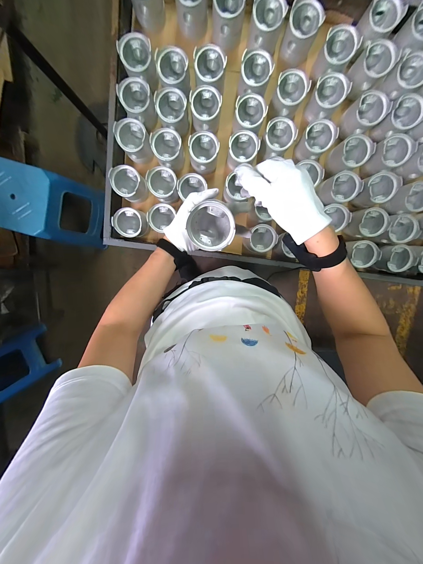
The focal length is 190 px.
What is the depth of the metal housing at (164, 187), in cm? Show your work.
Edges: (162, 166), (162, 202)
Real size ≈ 11.2 cm
Size in the image = 202 − 166 = 36 px
Distance from the camera = focal length × real size ÷ size in the image = 190 × 11.2 ÷ 36 = 59.1 cm
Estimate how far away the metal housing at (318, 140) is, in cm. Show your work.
Edges: (323, 119), (297, 162)
Real size ≈ 15.0 cm
Size in the image = √((323 − 297)² + (162 − 119)²) = 50 px
Distance from the camera = focal length × real size ÷ size in the image = 190 × 15.0 ÷ 50 = 57.0 cm
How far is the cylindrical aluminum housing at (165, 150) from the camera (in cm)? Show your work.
Edges: (164, 128), (176, 173)
Real size ≈ 14.3 cm
Size in the image = √((176 − 164)² + (173 − 128)²) = 47 px
Distance from the camera = focal length × real size ÷ size in the image = 190 × 14.3 ÷ 47 = 57.8 cm
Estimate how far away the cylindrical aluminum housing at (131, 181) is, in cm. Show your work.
Edges: (111, 168), (144, 200)
Real size ≈ 14.3 cm
Size in the image = √((144 − 111)² + (200 − 168)²) = 46 px
Distance from the camera = focal length × real size ÷ size in the image = 190 × 14.3 ÷ 46 = 59.1 cm
